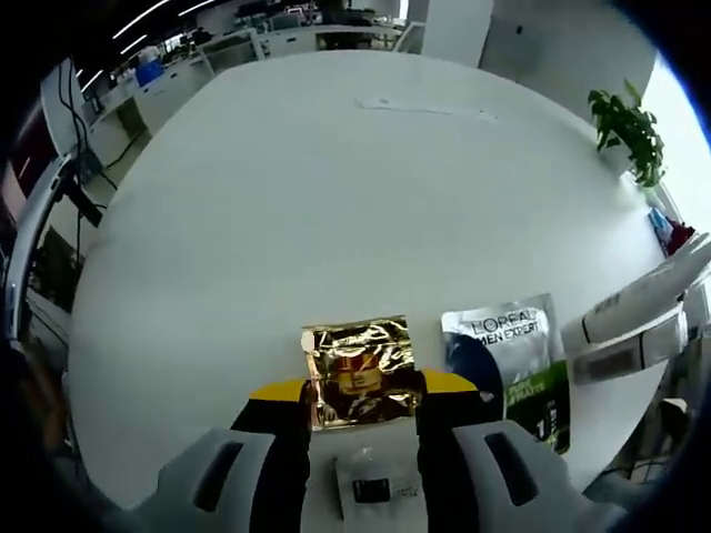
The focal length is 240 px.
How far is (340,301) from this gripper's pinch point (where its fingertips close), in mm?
47

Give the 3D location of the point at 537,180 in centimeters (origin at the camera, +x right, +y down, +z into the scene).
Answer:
(24.9, -12.1, 24.7)

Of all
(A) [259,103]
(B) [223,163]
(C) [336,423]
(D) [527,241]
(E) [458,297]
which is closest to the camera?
(C) [336,423]

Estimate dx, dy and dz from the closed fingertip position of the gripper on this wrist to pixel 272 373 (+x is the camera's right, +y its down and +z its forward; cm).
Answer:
(-5.6, 2.0, 1.2)

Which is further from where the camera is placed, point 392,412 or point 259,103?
point 259,103

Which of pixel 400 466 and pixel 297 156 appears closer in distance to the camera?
pixel 400 466

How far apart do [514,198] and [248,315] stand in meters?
0.292

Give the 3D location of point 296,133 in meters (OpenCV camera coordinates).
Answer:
(-0.083, -0.170, 0.260)

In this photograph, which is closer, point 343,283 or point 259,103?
point 343,283

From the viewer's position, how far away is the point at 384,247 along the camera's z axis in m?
0.184

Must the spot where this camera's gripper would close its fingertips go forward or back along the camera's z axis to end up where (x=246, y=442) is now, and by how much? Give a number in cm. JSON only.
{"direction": "back", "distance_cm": 7.3}

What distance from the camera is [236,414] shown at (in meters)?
0.120

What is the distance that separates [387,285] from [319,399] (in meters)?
0.092

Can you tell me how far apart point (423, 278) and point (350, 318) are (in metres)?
0.062

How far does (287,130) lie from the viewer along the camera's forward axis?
0.869 feet

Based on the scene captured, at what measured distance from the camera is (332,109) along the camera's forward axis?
29.5 cm

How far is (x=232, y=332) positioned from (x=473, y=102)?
551 mm

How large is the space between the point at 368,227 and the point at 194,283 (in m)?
0.156

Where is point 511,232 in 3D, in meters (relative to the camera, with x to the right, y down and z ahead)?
(0.149, -0.034, 0.198)

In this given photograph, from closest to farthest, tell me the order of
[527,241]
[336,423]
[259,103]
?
[336,423], [527,241], [259,103]

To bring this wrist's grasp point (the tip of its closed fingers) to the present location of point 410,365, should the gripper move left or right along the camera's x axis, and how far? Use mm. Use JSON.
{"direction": "right", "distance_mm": 28}

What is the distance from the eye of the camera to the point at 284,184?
21.4cm

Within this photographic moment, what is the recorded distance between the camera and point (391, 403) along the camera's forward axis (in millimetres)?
103

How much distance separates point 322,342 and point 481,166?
26.8cm

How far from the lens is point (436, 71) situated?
0.464 metres

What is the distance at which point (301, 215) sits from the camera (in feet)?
0.642

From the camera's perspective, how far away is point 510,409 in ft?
0.397
